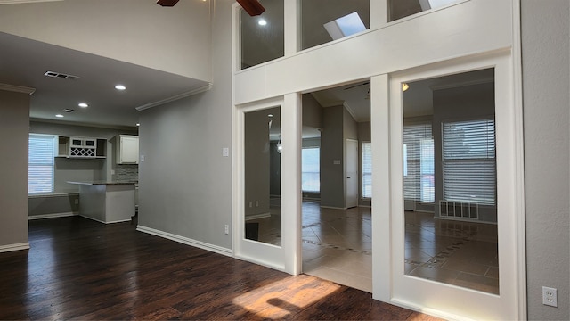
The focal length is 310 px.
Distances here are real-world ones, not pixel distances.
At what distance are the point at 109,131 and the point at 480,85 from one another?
30.7 feet

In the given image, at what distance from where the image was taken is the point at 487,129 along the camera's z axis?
240 cm

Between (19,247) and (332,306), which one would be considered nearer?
(332,306)

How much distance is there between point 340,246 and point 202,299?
240 centimetres

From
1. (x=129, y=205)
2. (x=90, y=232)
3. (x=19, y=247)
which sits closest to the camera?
(x=19, y=247)

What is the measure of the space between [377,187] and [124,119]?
22.9ft

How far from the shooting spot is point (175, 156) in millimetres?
5164

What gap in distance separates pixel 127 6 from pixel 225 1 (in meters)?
1.28

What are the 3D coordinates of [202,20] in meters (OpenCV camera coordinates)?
(-1.16, -1.98, 4.32)

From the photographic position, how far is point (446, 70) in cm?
249

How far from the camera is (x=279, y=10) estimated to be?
363 centimetres

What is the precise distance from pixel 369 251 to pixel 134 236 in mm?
4016

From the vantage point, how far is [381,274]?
2.73m

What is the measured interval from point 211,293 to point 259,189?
4.84 ft

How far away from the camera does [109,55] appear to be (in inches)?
133

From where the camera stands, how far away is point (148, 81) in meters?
4.29

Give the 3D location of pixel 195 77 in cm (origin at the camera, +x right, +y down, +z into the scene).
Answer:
(-124, -115, 423)

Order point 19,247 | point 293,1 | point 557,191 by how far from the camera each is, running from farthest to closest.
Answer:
1. point 19,247
2. point 293,1
3. point 557,191

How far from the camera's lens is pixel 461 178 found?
8.75 feet

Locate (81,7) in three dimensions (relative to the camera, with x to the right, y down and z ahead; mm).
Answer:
(-2105, -1580, 3160)

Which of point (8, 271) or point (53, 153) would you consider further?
point (53, 153)

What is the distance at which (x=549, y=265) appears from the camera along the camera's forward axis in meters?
1.99

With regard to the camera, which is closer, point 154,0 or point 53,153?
point 154,0
